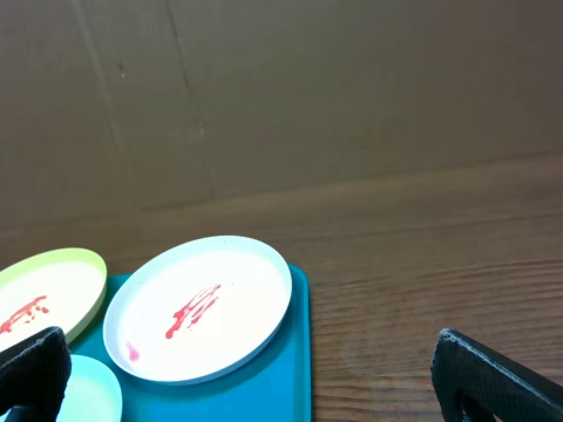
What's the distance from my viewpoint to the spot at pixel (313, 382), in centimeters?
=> 29.6
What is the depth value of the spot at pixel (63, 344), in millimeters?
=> 90
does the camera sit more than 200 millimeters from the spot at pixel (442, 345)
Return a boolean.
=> false
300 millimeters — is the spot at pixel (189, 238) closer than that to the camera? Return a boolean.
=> false
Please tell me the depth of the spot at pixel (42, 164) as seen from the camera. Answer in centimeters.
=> 63.5
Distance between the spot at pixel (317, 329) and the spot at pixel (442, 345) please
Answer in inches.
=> 10.2
